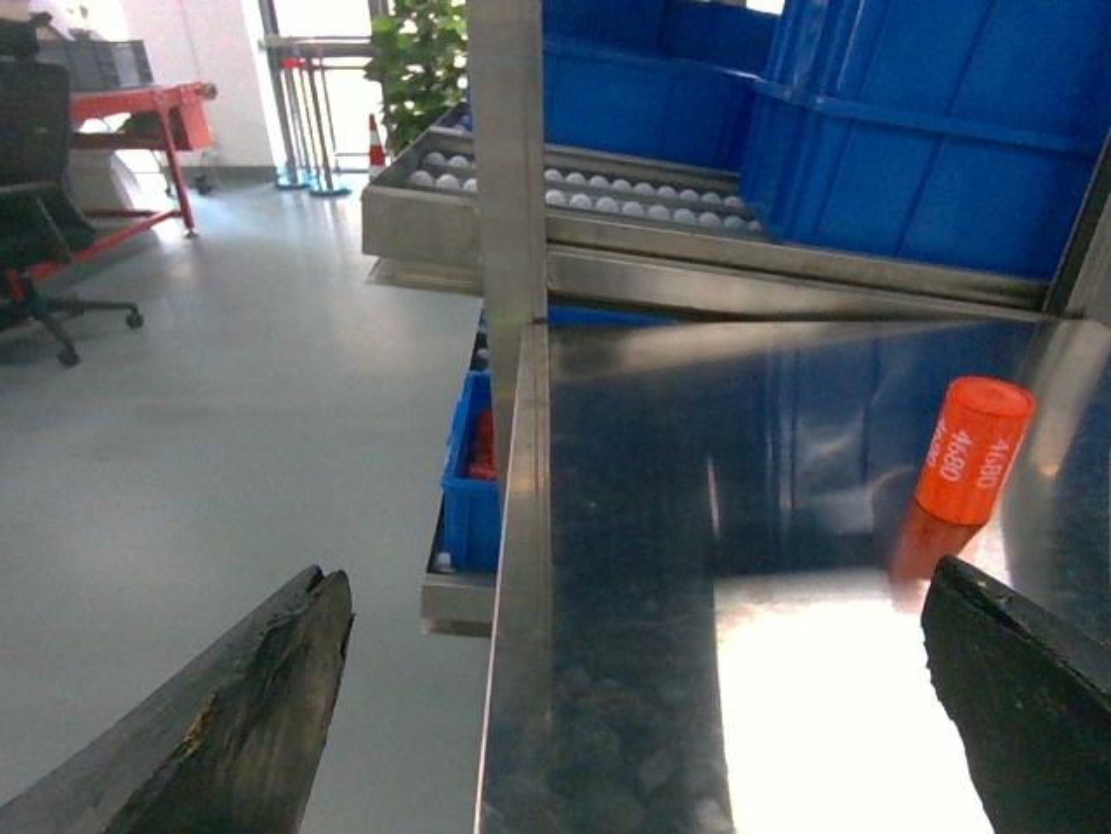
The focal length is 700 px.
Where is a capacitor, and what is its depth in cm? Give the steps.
Position in the image: (972, 449)
Endpoints: (950, 521), (997, 380)
Size in the image = sqrt((997 - 950)**2 + (521 - 380)**2) = 149 px
Physical size ~ 9.3 cm
Depth = focal length * physical size / size in the image = 700 * 9.3 / 149 = 43.7 cm
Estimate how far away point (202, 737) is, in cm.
6.8
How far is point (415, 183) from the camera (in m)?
0.91
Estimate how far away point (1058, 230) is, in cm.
79.3
